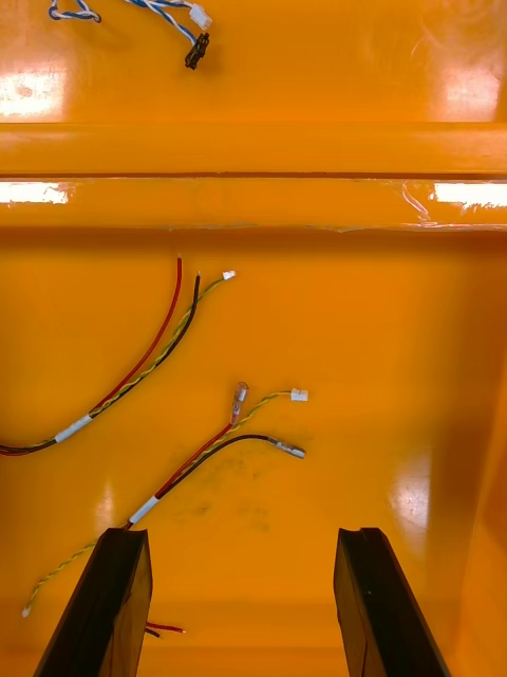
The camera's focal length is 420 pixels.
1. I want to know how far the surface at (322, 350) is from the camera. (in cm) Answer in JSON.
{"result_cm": 21.7}
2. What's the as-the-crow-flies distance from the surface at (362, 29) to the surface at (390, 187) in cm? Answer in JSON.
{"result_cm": 9.4}
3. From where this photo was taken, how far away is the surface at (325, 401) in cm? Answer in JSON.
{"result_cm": 22.5}
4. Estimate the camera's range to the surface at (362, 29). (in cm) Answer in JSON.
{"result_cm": 17.7}
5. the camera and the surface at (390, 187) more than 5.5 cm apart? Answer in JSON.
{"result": true}
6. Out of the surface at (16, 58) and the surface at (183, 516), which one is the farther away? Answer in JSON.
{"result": "surface at (183, 516)"}
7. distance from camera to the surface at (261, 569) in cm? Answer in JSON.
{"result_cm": 25.5}
